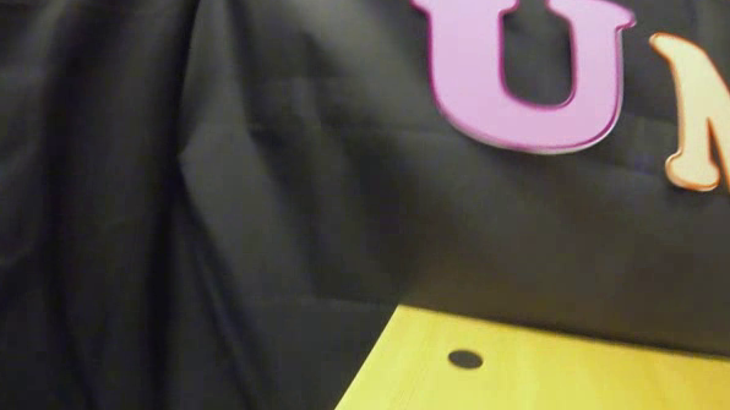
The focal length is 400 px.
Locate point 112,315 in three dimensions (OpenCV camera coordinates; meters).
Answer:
(-0.411, 0.185, 0.517)

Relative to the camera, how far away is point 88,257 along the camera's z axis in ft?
1.622

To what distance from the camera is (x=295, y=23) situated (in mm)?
616

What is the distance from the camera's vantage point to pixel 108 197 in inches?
20.46

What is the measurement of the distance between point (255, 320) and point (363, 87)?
538mm

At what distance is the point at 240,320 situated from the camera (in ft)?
2.375

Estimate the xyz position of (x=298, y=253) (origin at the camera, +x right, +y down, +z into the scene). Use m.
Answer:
(-0.124, 0.102, 0.715)

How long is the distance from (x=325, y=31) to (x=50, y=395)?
2.689 feet

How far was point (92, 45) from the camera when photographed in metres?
0.473

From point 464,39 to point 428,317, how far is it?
526 mm

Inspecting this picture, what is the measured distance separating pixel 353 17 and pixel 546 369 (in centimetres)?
69.1

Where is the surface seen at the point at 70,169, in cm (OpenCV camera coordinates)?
(-43.3, -8.9, 47.1)

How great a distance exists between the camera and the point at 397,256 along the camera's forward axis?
0.682 metres

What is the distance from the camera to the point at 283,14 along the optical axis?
0.616 m

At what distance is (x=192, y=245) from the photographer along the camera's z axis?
0.674m

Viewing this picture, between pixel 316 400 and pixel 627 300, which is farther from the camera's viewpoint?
pixel 316 400

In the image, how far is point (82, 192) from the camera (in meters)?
0.488

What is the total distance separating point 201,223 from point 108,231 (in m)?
0.187

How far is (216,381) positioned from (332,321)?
0.926 ft
